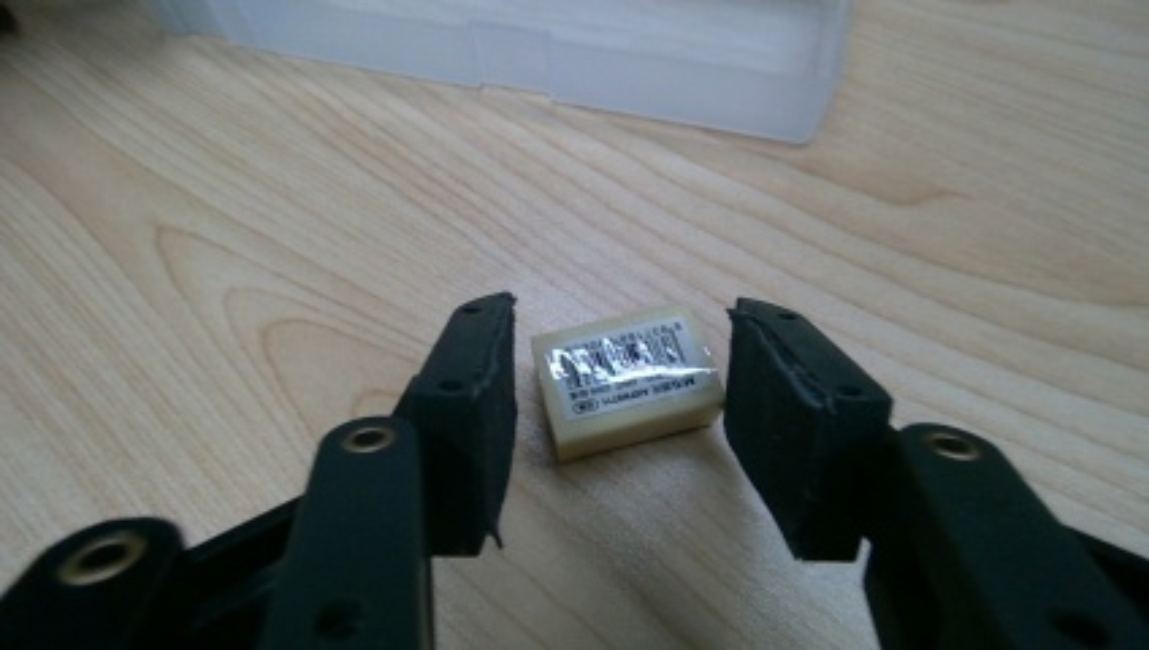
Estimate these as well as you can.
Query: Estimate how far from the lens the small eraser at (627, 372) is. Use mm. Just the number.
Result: 109
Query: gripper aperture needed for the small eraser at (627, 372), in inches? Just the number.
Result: 1.2
